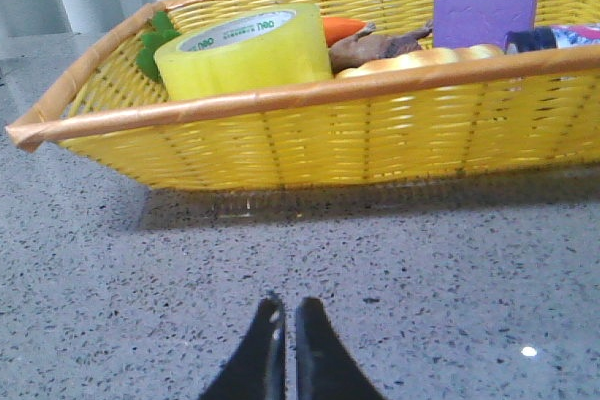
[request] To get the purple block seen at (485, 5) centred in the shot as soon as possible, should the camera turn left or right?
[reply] right
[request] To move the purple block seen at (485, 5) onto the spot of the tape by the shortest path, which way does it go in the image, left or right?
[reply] left
